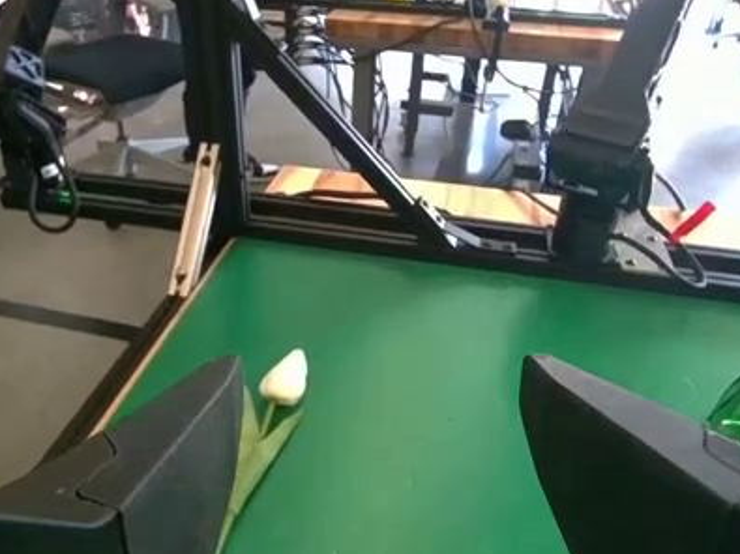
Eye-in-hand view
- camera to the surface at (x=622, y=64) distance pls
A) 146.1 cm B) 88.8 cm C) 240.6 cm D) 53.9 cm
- D) 53.9 cm
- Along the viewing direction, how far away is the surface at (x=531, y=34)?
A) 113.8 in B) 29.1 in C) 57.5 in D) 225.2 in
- C) 57.5 in
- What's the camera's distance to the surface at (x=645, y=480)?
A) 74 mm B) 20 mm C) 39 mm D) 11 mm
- A) 74 mm
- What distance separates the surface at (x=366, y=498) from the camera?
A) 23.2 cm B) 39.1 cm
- B) 39.1 cm
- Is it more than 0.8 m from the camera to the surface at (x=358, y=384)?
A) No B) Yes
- A) No
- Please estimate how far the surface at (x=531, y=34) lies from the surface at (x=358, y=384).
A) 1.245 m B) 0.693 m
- A) 1.245 m
